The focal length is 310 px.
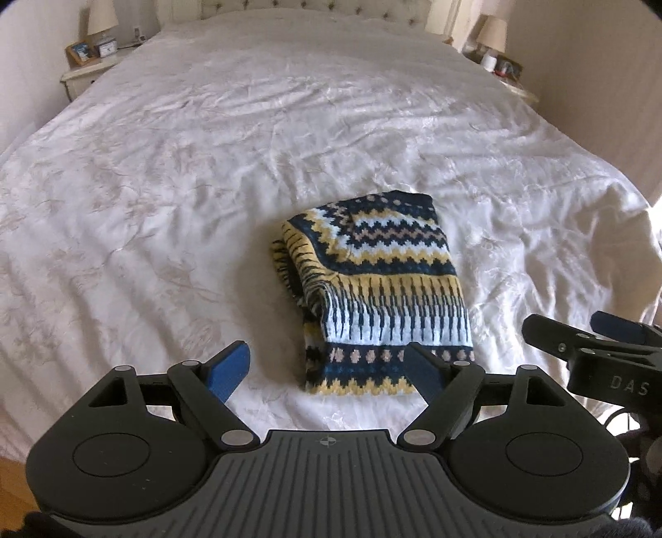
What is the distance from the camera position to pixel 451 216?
48.0 centimetres

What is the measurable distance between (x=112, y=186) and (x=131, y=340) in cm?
28.4

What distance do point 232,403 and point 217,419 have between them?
222mm

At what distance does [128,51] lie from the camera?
1.033 m

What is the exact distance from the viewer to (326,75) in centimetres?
83.3

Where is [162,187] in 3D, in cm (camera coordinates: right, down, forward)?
(-25.5, -14.0, 41.2)

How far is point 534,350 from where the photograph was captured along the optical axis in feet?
1.117

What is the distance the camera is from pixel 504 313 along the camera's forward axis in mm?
368

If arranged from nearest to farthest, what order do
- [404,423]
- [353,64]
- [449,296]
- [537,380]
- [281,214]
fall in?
[537,380]
[404,423]
[449,296]
[281,214]
[353,64]

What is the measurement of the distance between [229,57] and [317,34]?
49.1cm

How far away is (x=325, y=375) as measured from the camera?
258 mm

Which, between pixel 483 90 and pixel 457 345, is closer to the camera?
pixel 457 345

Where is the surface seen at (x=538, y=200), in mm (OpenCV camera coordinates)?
(490, -182, 576)

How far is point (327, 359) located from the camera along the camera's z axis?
0.258 meters

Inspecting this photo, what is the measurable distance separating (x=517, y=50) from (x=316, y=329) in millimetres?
2272

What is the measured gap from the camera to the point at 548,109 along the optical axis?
1570 millimetres

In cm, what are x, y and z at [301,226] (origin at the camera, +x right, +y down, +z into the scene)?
(-3.1, -6.0, 35.4)

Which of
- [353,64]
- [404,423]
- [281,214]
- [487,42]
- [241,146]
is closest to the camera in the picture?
[404,423]

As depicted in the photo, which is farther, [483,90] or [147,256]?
[483,90]

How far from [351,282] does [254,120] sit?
0.460m

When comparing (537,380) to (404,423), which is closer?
(537,380)

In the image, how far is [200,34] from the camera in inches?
39.75

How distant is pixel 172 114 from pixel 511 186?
787mm
